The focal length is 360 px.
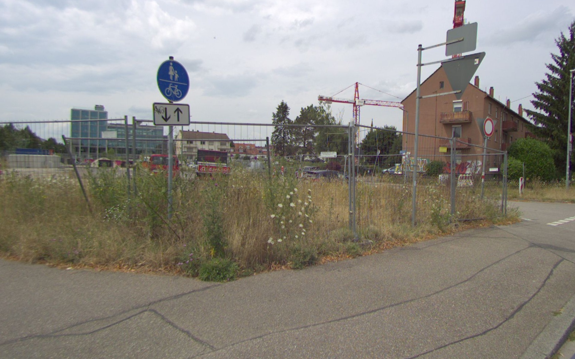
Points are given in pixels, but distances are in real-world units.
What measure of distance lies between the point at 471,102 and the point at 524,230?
117 ft

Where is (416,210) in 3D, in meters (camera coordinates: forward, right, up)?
(7.12, 2.57, -0.59)

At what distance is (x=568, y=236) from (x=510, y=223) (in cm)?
142

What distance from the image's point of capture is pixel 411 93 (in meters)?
43.7

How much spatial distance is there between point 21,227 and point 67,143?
1.49 m

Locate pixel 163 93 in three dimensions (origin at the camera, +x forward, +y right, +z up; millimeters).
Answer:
(5478, -1853, 1243)

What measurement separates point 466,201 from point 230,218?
19.7 ft

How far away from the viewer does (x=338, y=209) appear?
249 inches

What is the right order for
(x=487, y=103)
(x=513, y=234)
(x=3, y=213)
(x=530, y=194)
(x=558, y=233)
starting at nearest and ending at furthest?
1. (x=3, y=213)
2. (x=513, y=234)
3. (x=558, y=233)
4. (x=530, y=194)
5. (x=487, y=103)

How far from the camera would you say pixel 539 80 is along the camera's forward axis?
43180mm

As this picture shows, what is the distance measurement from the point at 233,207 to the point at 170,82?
6.83ft

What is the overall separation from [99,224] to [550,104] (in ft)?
166

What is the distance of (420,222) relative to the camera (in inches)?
285

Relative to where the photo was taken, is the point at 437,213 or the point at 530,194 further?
the point at 530,194

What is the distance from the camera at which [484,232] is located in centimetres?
750

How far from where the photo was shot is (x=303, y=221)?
6.38m

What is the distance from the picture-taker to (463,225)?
7.94 meters

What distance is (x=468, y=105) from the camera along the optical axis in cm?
3924

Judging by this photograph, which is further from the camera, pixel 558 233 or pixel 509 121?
pixel 509 121

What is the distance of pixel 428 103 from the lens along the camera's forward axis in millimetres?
42371

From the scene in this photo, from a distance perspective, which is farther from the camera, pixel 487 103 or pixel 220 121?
pixel 487 103

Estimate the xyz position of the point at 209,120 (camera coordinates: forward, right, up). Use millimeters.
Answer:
(5903, -1256, 928)

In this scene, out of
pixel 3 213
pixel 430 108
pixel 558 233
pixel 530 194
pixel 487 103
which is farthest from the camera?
pixel 430 108
